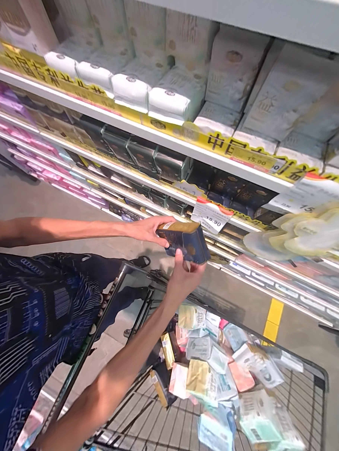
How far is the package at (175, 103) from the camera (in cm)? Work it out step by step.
Edge pixels: (148, 102), (203, 102)
True size ≈ 12.5 cm
Size in the image = 203 - 148 = 55 px
Focal length ≈ 150 px
Depth = focal length * true size / size in the image = 150 * 12.5 / 55 = 34.1 cm
